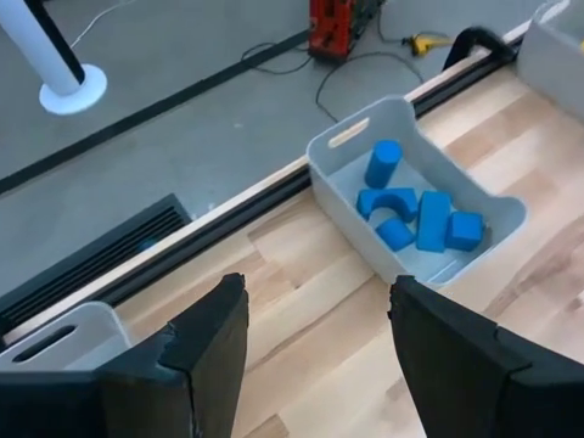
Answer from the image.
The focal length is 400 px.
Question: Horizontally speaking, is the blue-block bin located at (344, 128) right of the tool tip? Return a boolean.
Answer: true

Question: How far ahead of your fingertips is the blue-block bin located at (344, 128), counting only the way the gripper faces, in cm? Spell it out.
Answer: thirty-four centimetres

